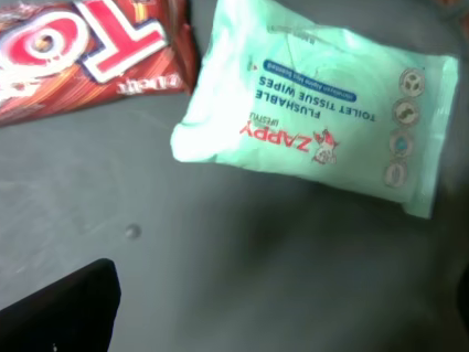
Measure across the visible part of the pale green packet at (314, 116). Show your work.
True size ≈ 7.9 cm
Edge pixels: (300, 177), (335, 27)
Size in pixels = sqrt((335 - 300)^2 + (177 - 27)^2) = 154 px
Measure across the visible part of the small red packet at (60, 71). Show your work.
True size ≈ 4.5 cm
Edge pixels: (48, 3), (67, 110)
Size in pixels = sqrt((67 - 48)^2 + (110 - 3)^2) = 109 px
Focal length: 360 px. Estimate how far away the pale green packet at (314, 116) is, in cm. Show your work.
Depth = focal length * true size / size in pixels = 360 * 7.9 / 154 = 18.5 cm
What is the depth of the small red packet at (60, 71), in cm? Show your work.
Depth = focal length * true size / size in pixels = 360 * 4.5 / 109 = 14.9 cm
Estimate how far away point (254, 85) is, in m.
0.166
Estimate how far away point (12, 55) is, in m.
0.142
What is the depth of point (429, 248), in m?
0.209
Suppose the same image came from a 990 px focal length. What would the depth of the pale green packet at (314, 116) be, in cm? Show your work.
Depth = focal length * true size / size in pixels = 990 * 7.9 / 154 = 50.8 cm
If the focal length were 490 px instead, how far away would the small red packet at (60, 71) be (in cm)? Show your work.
Depth = focal length * true size / size in pixels = 490 * 4.5 / 109 = 20.2 cm
